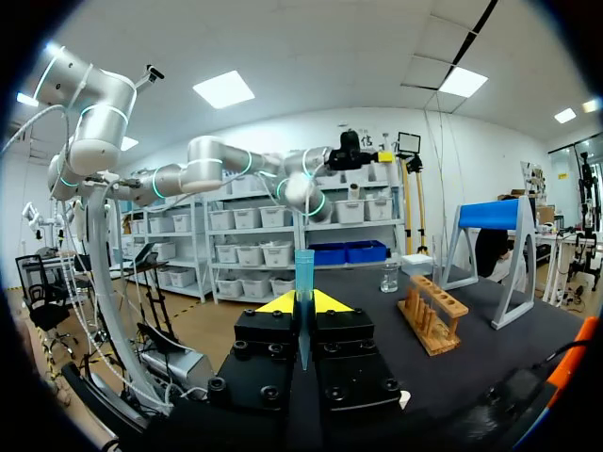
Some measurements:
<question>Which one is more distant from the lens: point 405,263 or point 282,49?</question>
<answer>point 282,49</answer>
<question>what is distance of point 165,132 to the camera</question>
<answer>255 centimeters</answer>
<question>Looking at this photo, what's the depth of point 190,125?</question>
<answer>260 centimeters</answer>
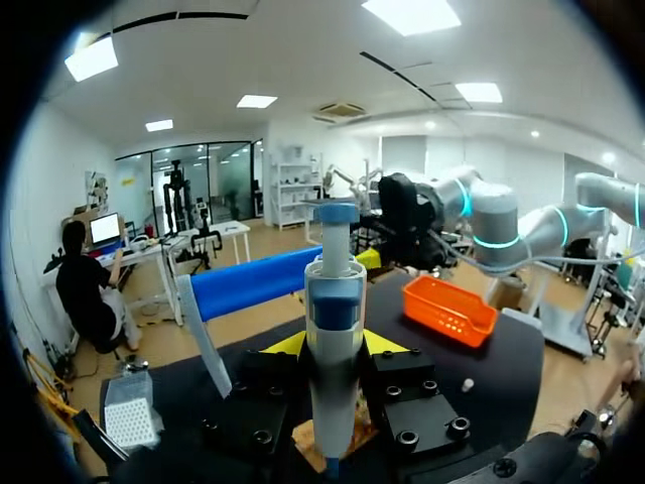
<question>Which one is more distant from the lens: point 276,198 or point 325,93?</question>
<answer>point 276,198</answer>
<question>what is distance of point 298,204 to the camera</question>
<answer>471 centimeters</answer>
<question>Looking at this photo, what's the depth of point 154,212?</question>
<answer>393 centimeters</answer>
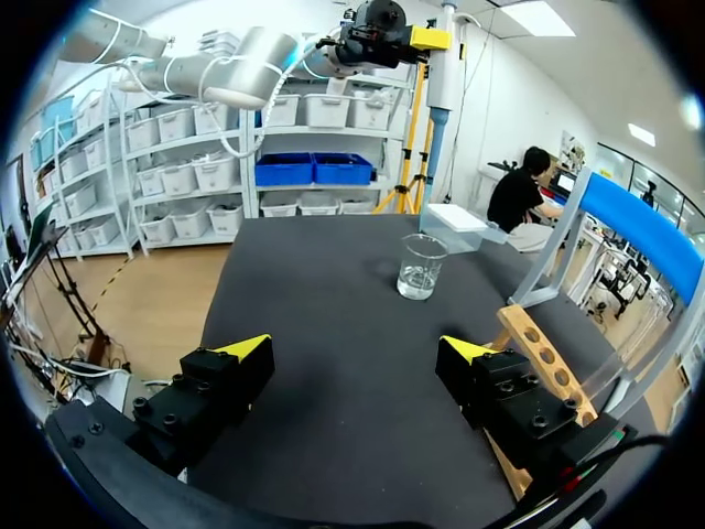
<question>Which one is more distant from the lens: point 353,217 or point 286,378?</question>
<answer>point 353,217</answer>
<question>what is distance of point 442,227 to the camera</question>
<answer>48 centimeters</answer>
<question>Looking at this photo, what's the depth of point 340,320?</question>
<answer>30 centimeters</answer>
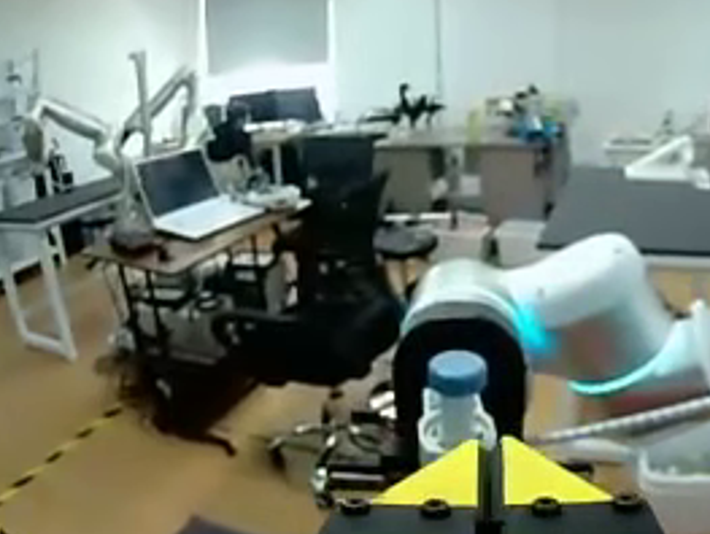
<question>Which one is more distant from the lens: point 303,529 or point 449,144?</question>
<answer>point 449,144</answer>
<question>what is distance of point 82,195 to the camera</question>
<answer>303 centimeters</answer>
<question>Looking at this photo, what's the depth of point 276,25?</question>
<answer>546 centimeters</answer>
